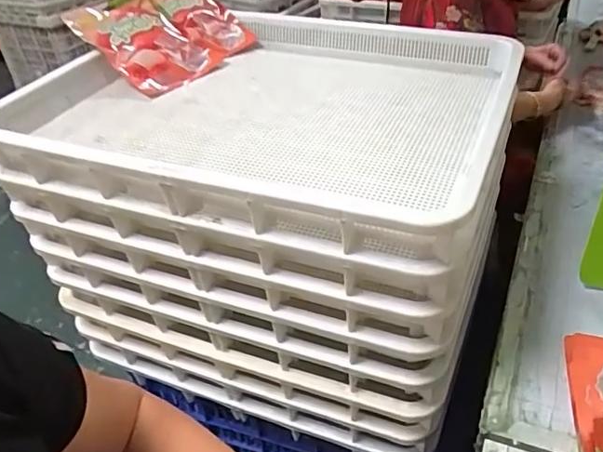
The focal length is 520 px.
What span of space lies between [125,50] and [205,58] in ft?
0.393

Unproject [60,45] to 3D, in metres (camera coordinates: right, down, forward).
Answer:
(-1.127, -0.852, 2.593)

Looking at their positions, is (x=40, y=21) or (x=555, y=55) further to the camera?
(x=40, y=21)

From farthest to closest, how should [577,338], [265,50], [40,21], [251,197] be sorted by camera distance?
[40,21]
[265,50]
[577,338]
[251,197]

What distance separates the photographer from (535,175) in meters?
0.934

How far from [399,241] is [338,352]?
0.206 metres

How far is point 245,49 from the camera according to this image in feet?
3.033

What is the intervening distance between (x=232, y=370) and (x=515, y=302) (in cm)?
41.8

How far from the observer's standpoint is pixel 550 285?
2.330 feet

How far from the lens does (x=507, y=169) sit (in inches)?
39.15

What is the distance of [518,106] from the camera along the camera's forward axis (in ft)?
3.192

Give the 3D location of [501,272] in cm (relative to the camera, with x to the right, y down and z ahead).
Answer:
(40.2, 9.3, 101.0)

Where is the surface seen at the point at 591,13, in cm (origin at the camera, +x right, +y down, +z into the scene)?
(96.1, -70.5, 165.4)

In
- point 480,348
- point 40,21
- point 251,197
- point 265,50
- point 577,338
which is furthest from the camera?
point 40,21

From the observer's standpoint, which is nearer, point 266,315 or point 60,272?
point 266,315

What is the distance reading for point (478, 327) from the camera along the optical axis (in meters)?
0.865

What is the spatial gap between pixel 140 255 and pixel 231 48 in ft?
1.362

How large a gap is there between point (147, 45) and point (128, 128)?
17.1 centimetres

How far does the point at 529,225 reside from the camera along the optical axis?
82.5 cm

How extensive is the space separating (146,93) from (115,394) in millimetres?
505

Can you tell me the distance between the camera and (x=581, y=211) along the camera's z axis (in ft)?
2.751

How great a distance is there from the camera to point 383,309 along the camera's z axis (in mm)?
546

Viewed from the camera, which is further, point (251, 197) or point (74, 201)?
point (74, 201)
